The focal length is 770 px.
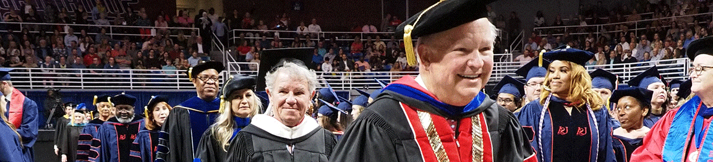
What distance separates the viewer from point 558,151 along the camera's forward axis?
476cm

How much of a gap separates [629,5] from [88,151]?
736 inches

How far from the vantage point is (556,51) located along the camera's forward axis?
4.87 m

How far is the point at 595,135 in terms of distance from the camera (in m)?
4.76

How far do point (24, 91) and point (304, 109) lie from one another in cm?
1544

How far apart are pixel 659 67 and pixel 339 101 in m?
11.3

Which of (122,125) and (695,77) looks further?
(122,125)

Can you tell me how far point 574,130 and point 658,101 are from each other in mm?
3537

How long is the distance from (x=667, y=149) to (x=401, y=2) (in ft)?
80.0

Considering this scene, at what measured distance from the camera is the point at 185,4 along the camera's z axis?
1068 inches

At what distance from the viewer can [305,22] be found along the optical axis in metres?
27.6

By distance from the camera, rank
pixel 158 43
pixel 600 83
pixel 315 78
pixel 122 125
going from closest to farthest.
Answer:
pixel 315 78 → pixel 600 83 → pixel 122 125 → pixel 158 43

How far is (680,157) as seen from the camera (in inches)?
150

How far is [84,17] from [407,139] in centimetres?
2259

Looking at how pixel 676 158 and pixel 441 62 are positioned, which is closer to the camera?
pixel 441 62

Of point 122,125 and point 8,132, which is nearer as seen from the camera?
point 8,132

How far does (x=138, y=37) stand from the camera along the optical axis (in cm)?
2390

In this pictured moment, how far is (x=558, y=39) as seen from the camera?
23.9 metres

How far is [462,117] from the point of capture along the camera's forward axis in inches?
89.1

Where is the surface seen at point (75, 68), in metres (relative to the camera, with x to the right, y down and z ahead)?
(-6.78, -0.28, 19.43)

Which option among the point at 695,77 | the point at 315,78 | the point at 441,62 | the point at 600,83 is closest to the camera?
the point at 441,62

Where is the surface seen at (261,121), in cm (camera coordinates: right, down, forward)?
(-53, 23, 441)

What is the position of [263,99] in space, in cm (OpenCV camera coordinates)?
(-75, 15, 639)
